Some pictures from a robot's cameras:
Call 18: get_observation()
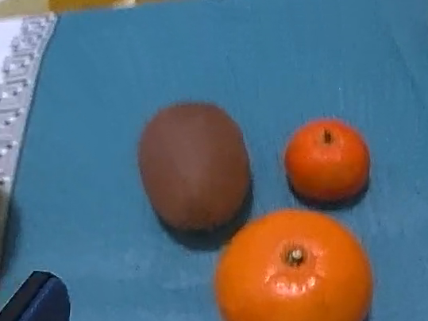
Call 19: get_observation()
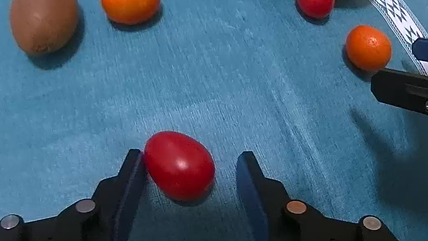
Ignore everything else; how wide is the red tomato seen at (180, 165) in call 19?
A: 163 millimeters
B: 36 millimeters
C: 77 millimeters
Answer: B
